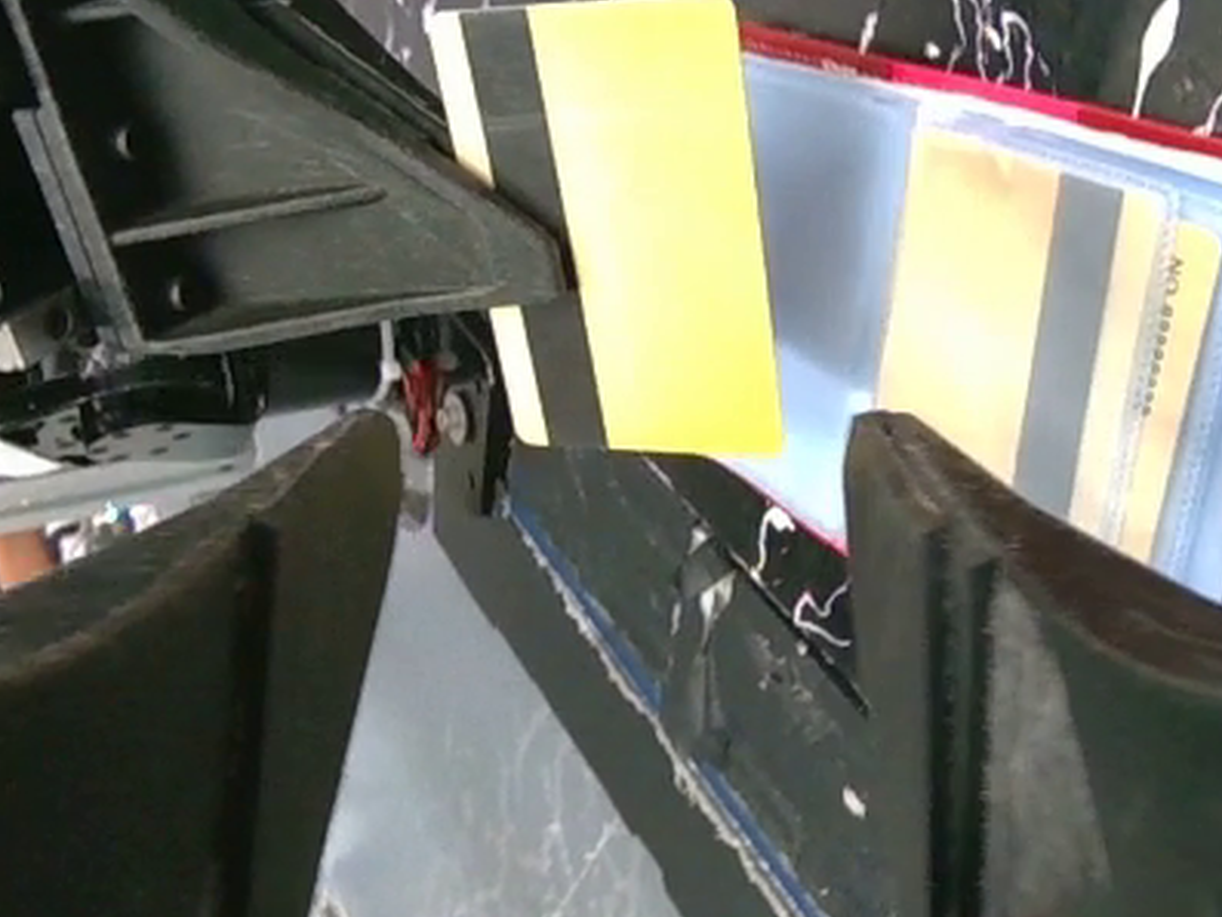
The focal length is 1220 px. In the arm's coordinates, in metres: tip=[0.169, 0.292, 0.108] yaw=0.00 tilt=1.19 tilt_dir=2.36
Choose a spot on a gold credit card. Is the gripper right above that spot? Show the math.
Gold credit card: pixel (1029, 263)
Spot straight below the gripper: (1068, 363)
Offset right in the image: about -0.008 m
Offset up in the image: about 0.015 m
Image right, in the arm's axes = (cos(yaw), sin(yaw)) = (cos(0.00), sin(0.00)) = (1.000, 0.000)
Image up, in the arm's axes = (-sin(yaw), cos(yaw)) = (0.000, 1.000)
Move = offset right * image right + offset up * image up = -0.008 * (1.000, 0.000) + 0.015 * (0.000, 1.000) = (-0.008, 0.015) m
Goal = tip + move = (0.169, 0.292) + (-0.008, 0.015) = (0.161, 0.307) m
Length of the move = sqrt((-0.008)^2 + 0.015^2) = 0.017 m
Lined up (within 0.02 m)? 0.017 < 0.02, so yes
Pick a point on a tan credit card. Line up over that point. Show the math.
Tan credit card: pixel (598, 115)
Spot straight below the gripper: (1068, 363)
Offset right in the image: about -0.052 m
Offset up in the image: about 0.037 m
Image right, in the arm's axes = (cos(yaw), sin(yaw)) = (cos(0.00), sin(0.00)) = (1.000, 0.000)
Image up, in the arm's axes = (-sin(yaw), cos(yaw)) = (0.000, 1.000)
Move = offset right * image right + offset up * image up = -0.052 * (1.000, 0.000) + 0.037 * (0.000, 1.000) = (-0.052, 0.037) m
Goal = tip + move = (0.169, 0.292) + (-0.052, 0.037) = (0.117, 0.329) m
Length of the move = sqrt((-0.052)^2 + 0.037^2) = 0.064 m
Already lined up (within 0.02 m)? 0.064 >= 0.02, so no
